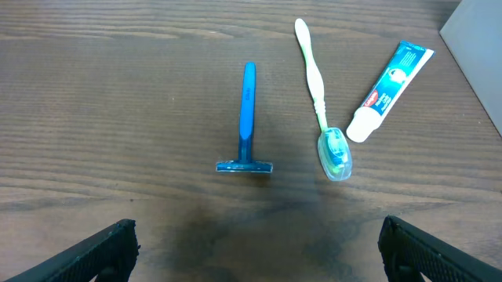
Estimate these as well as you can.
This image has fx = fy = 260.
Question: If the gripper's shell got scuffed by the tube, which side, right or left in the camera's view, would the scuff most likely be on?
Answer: right

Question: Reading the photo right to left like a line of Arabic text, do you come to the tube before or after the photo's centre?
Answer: before

